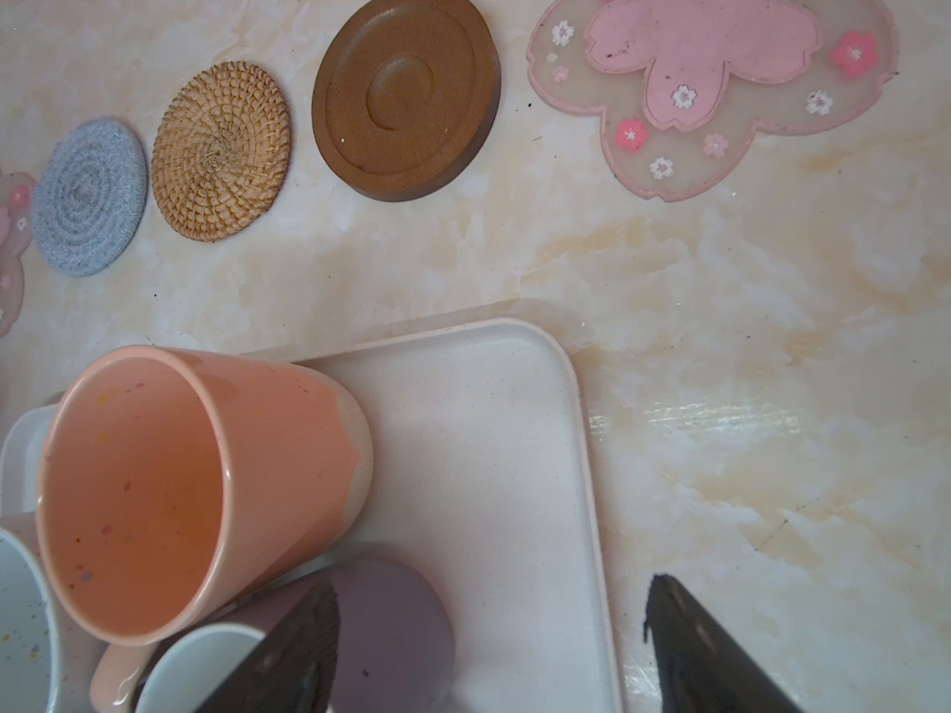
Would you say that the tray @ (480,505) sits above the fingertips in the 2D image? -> Yes.
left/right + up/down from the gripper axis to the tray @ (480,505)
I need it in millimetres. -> Aligning the claw with the tray @ (480,505) in the gripper frame takes 5 mm left and 60 mm down.
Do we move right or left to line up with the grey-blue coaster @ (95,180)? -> Left, as far as I can tell.
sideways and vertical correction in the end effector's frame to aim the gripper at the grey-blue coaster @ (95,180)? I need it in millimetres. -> It's 274 mm left and 58 mm up in the gripper's frame.
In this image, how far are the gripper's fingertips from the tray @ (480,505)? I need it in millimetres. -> Around 110 mm to the tray @ (480,505).
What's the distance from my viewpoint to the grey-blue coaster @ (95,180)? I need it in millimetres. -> Estimated at 301 mm.
